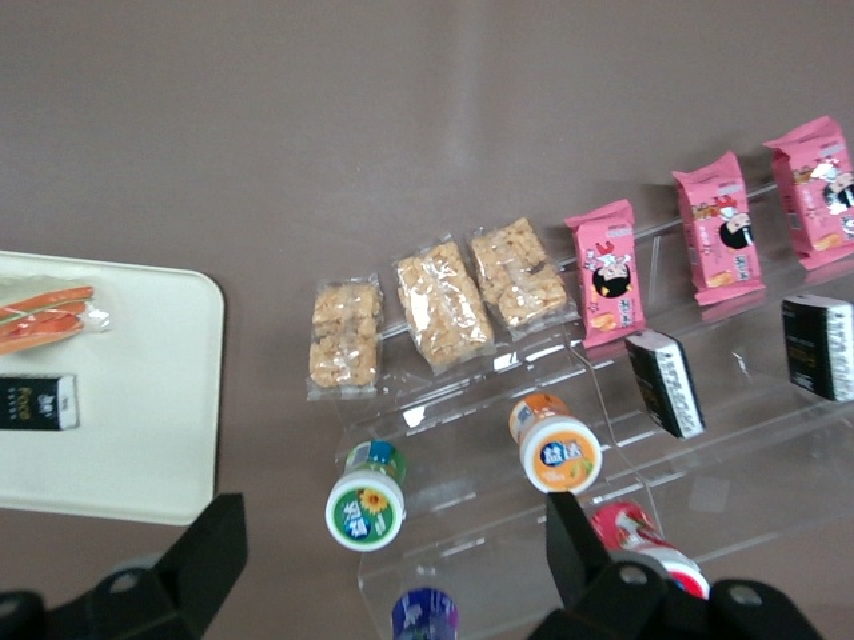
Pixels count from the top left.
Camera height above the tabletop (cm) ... 51.0
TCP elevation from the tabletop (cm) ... 36.2
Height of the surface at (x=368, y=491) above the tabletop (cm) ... 16.8
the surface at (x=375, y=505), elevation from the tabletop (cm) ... 16.8
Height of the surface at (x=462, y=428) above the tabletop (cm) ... 0.0
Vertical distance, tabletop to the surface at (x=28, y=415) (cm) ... 3.0
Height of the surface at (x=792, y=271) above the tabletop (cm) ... 1.9
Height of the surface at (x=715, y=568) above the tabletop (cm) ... 0.0
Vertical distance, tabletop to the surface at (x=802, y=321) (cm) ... 11.6
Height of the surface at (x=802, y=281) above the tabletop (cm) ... 4.3
